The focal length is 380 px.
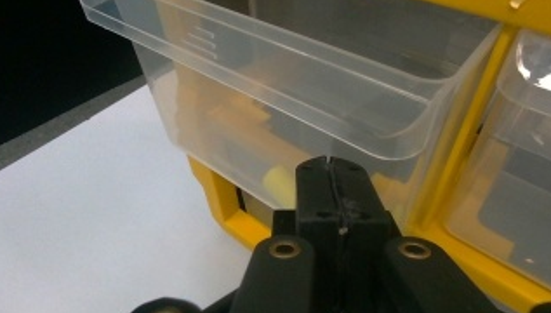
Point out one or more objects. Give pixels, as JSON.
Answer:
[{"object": "clear drawer", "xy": [270, 66]}]

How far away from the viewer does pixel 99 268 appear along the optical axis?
10.77 inches

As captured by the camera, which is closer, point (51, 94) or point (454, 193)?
point (454, 193)

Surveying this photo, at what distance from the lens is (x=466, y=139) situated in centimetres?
10.7

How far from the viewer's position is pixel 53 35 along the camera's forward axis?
42.41 inches

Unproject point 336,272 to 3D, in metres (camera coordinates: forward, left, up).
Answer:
(0.080, -0.013, -0.025)

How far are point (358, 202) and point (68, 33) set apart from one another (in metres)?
1.238

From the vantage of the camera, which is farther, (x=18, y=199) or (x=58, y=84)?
(x=58, y=84)

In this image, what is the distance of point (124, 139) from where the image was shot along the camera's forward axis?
1.199 feet

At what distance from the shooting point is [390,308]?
0.070m

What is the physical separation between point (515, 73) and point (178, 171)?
28.8 centimetres

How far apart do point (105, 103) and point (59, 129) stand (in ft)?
0.515

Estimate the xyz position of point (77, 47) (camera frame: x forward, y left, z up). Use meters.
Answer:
(1.145, 0.584, 0.320)

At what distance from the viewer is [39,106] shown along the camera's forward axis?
3.828ft

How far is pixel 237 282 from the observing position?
25.8cm

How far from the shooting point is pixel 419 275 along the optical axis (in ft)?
0.209

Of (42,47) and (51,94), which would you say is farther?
(51,94)

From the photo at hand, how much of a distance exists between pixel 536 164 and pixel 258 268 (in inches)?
3.25
